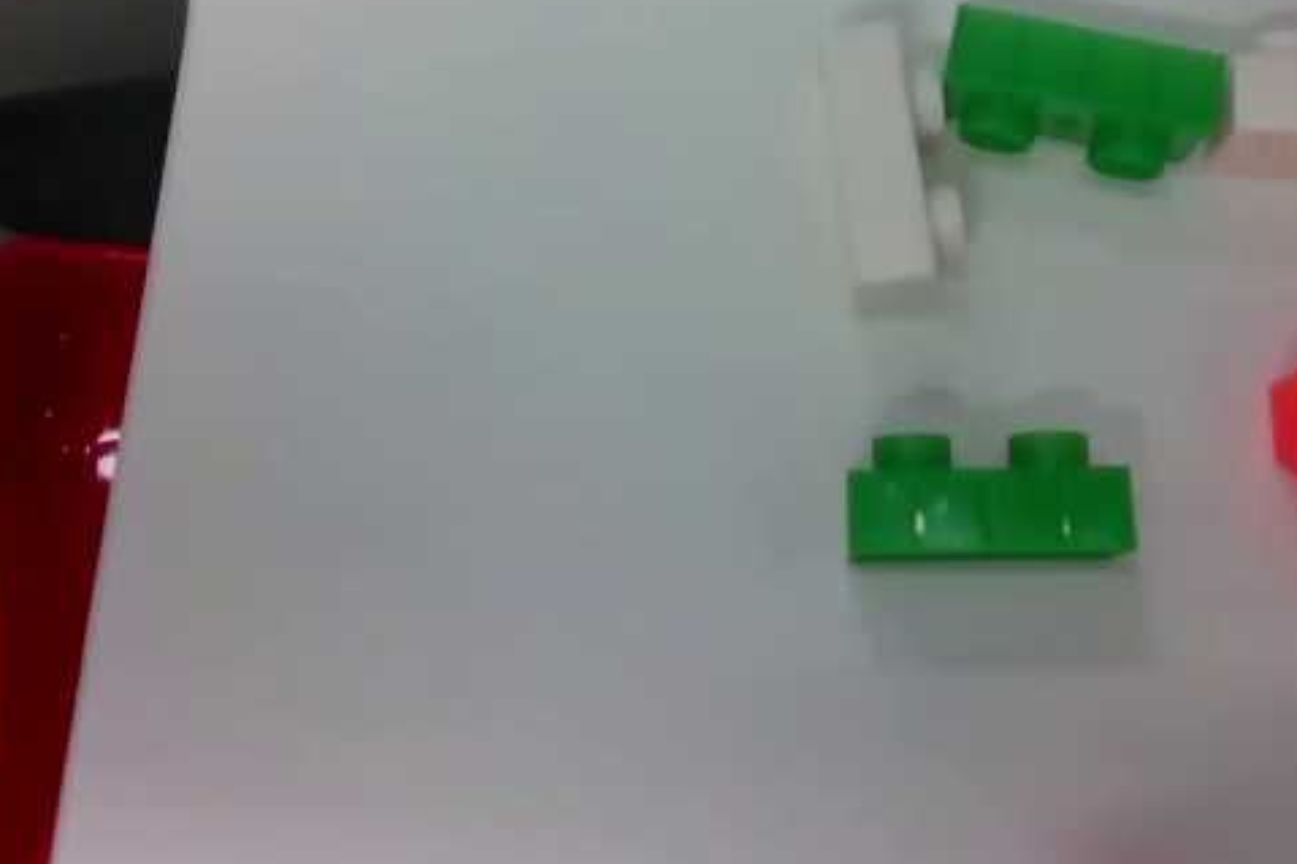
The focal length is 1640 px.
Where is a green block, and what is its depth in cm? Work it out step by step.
Location: (1049, 505)
Edge pixels: (848, 499), (1129, 494)
Apparent span = sqrt((1129 - 848)^2 + (499 - 494)^2) = 281 px
Physical span: about 3.1 cm
Depth = focal length * physical span / apparent span = 1640 * 3.1 / 281 = 18.1 cm
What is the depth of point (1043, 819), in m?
0.188
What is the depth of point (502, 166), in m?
0.210
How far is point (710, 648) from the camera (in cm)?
19.4
